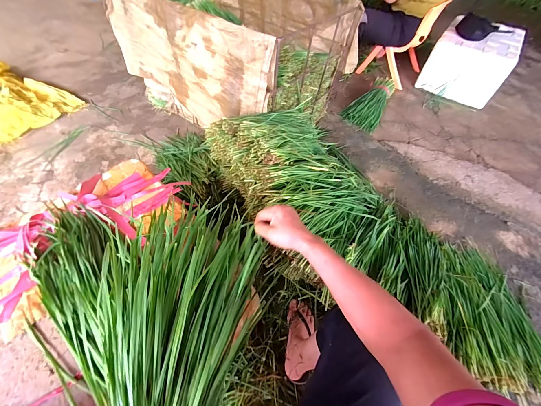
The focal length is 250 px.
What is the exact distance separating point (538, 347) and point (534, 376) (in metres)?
0.092

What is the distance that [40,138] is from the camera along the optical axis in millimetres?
1240

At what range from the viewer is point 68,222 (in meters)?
0.611

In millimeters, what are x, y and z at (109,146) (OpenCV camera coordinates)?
(-792, -280, 1224)

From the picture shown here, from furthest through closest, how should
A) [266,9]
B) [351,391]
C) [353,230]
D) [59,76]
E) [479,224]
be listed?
[59,76]
[266,9]
[479,224]
[353,230]
[351,391]

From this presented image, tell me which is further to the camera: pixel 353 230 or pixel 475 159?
pixel 475 159

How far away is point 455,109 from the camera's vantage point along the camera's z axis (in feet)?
5.017

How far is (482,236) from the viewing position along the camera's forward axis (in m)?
1.054

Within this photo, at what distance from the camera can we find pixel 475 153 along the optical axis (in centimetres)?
133.4

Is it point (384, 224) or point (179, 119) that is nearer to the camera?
point (384, 224)

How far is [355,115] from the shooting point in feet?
4.693

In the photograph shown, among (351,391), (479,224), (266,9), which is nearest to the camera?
(351,391)

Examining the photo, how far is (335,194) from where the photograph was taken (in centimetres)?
82.4

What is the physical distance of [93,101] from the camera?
4.739 ft

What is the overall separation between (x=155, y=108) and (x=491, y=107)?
1961 millimetres

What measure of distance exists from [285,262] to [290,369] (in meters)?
0.290

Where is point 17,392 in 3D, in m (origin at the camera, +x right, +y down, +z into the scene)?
(-0.446, 0.333, 0.437)

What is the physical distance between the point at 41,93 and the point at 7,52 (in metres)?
0.690

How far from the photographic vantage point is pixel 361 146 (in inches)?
51.97

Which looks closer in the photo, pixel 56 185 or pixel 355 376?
pixel 355 376

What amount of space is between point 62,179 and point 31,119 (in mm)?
467

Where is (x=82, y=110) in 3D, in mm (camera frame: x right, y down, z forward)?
(-1042, -515, 1379)

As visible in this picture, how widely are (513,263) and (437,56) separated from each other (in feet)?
3.838
